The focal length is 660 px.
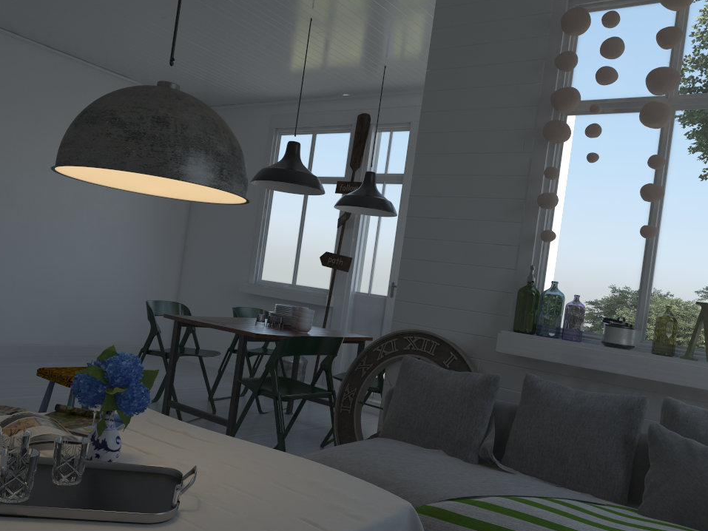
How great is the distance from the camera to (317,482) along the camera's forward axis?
2.11 meters

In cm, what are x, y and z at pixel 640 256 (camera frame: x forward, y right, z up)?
(375, 163, 5)

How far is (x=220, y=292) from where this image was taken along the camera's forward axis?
29.7 ft

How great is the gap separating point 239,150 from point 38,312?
272 inches

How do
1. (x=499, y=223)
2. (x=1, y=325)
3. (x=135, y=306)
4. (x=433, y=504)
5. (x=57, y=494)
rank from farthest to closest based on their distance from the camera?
(x=135, y=306) → (x=1, y=325) → (x=499, y=223) → (x=433, y=504) → (x=57, y=494)

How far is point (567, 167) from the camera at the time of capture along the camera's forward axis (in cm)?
406

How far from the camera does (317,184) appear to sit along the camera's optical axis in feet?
18.2

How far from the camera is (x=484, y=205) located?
4.28m

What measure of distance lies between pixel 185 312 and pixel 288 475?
14.4ft

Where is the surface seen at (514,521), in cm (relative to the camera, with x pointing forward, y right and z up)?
(264, 65, -104)

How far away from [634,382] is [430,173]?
1877 mm

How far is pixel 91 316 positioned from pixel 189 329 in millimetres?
2917

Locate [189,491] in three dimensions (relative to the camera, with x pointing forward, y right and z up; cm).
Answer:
(187, -48, -65)

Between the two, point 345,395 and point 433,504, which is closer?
point 433,504

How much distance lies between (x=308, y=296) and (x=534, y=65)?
4.40 metres

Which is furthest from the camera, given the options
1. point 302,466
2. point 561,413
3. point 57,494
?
point 561,413

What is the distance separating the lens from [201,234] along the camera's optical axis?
30.9 feet

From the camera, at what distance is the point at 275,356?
14.5ft

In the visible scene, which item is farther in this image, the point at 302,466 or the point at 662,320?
the point at 662,320

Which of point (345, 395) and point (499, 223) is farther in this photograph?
point (345, 395)

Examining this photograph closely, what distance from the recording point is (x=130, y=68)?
26.8 ft

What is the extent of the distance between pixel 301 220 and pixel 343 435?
4296 millimetres

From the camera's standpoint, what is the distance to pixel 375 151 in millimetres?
7838
